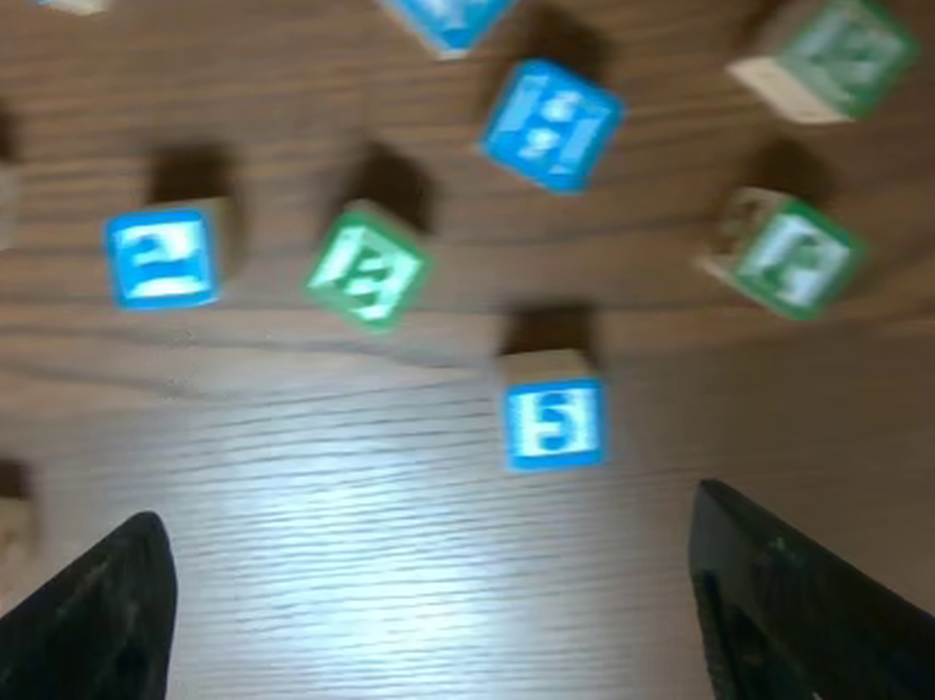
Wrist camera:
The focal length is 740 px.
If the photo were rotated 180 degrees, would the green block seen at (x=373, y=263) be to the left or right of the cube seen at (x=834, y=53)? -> Right.
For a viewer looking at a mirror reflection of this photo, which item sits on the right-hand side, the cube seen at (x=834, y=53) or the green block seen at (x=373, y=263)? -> The green block.
